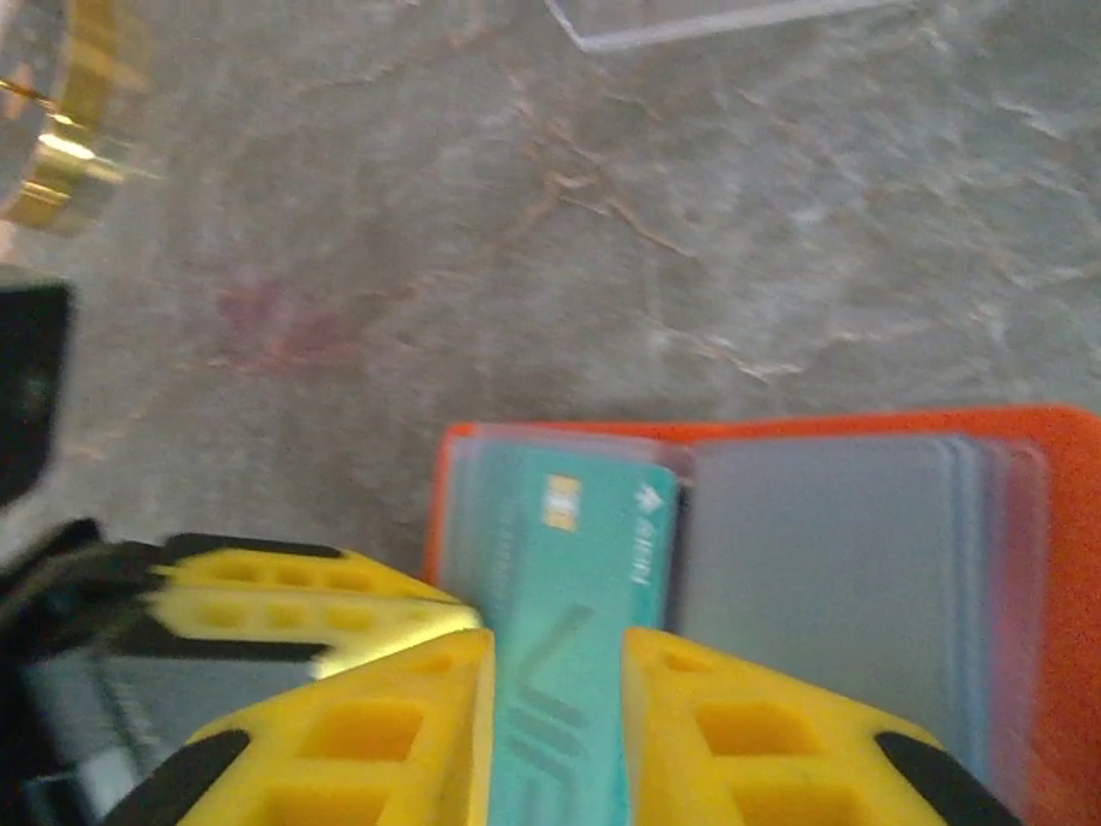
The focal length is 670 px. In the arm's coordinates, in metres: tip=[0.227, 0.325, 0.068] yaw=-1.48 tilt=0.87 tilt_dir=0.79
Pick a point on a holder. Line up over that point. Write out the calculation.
Holder: pixel (1067, 517)
Going straight down, the gripper lands at: (686, 627)
Error right in the image ≈ 0.059 m
Error up in the image ≈ 0.019 m
Image right, in the arm's axes = (cos(yaw), sin(yaw)) = (cos(-1.48), sin(-1.48)) = (0.091, -0.996)
Image up, in the arm's axes = (-sin(yaw), cos(yaw)) = (0.996, 0.091)
Move = error right * image right + error up * image up = 0.059 * (0.091, -0.996) + 0.019 * (0.996, 0.091) = (0.024, -0.057) m
Goal = tip + move = (0.227, 0.325) + (0.024, -0.057) = (0.251, 0.268) m
Length of the move = sqrt(0.024^2 + (-0.057)^2) = 0.062 m
Lined up to begin with (within 0.02 m)? 0.062 >= 0.02, so no
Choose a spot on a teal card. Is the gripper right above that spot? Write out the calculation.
Teal card: pixel (577, 568)
Going straight down, the gripper lands at: (686, 627)
Error right in the image ≈ -0.024 m
Error up in the image ≈ 0.009 m
Image right, in the arm's axes = (cos(yaw), sin(yaw)) = (cos(-1.48), sin(-1.48)) = (0.091, -0.996)
Image up, in the arm's axes = (-sin(yaw), cos(yaw)) = (0.996, 0.091)
Move = error right * image right + error up * image up = -0.024 * (0.091, -0.996) + 0.009 * (0.996, 0.091) = (0.007, 0.025) m
Goal = tip + move = (0.227, 0.325) + (0.007, 0.025) = (0.234, 0.350) m
Length of the move = sqrt(0.007^2 + 0.025^2) = 0.026 m
Lined up (within 0.02 m)? 0.026 >= 0.02, so no
